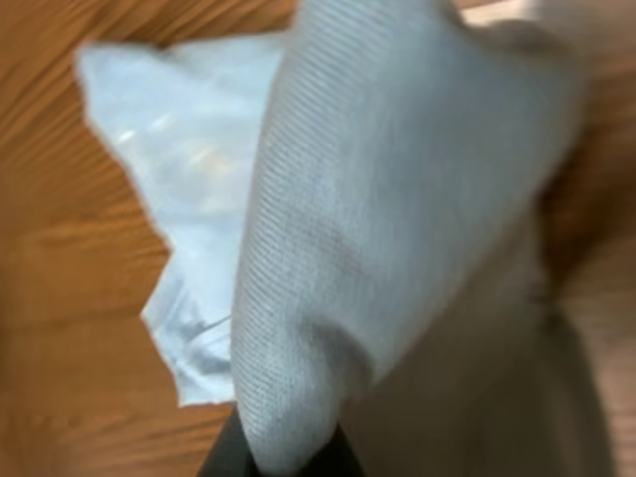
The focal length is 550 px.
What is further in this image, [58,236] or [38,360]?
[38,360]

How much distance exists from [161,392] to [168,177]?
17.9 centimetres

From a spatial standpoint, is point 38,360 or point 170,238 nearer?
point 170,238

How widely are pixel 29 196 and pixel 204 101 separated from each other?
19.8 centimetres

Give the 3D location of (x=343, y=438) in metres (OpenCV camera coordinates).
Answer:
(0.003, 0.028, 0.078)

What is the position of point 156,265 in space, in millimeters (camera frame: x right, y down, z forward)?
(-112, 19, 376)

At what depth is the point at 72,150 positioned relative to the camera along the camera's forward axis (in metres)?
0.377

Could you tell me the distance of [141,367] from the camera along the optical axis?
0.416 meters

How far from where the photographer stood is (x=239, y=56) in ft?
0.957

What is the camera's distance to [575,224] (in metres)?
0.255

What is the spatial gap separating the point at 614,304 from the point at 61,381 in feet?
1.402

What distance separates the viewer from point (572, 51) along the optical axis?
23.4 cm

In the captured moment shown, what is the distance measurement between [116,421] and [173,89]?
0.957ft

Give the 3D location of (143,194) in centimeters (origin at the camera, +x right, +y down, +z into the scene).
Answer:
(-11.2, -2.8, 34.5)

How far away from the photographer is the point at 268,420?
7.5 centimetres

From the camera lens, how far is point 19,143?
39.9 cm

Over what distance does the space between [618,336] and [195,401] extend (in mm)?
275

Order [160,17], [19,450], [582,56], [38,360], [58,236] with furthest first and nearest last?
1. [19,450]
2. [38,360]
3. [58,236]
4. [160,17]
5. [582,56]

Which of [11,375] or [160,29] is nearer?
[160,29]

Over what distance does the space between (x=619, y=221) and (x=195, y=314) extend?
0.249 meters

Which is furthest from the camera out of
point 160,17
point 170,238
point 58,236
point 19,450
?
point 19,450

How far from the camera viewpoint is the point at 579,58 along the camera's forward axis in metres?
0.234

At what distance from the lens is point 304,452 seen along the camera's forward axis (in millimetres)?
73
